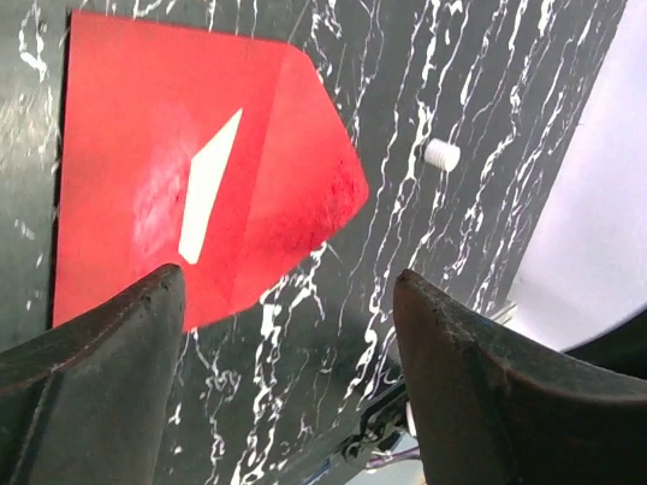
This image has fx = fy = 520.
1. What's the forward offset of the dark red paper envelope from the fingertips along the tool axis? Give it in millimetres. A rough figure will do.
About 96mm.
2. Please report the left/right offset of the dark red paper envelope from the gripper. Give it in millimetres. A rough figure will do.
Left by 39mm.
